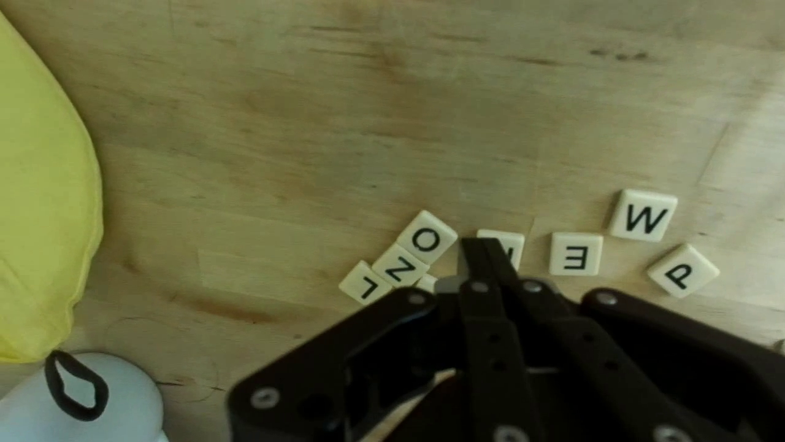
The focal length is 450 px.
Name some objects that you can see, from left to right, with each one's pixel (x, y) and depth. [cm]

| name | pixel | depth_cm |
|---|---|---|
| yellow cloth | [51, 223] | 17.6 |
| white object with black loop | [87, 397] | 22.1 |
| white letter tile | [361, 283] | 20.2 |
| white letter tile | [398, 267] | 19.4 |
| white letter tile | [427, 237] | 18.4 |
| white letter tile | [572, 253] | 17.8 |
| white letter tile | [643, 215] | 16.5 |
| white letter tile | [685, 271] | 17.4 |

